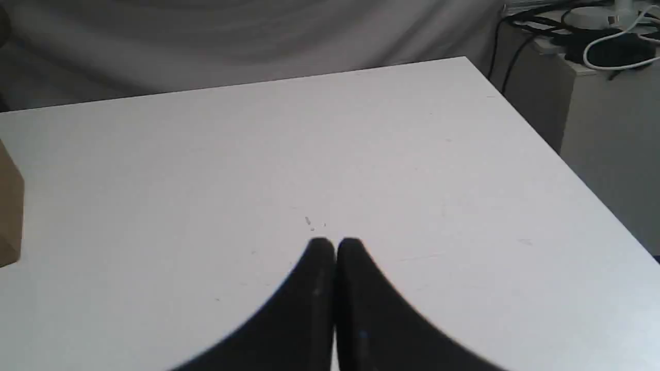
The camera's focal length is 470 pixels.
| the point at (109, 163) z-depth (m) | 0.43 |
| farther from viewpoint the point at (233, 145) vs the point at (580, 189) | point at (233, 145) |
| camera depth of the point at (406, 248) (m) | 0.31 |
| closest between the point at (331, 171) and the point at (523, 43) | point at (331, 171) |
| distance between the point at (248, 224) and the point at (580, 189) (m) | 0.24 |
| direct distance the point at (331, 171)–the point at (109, 163) (m) | 0.20 |
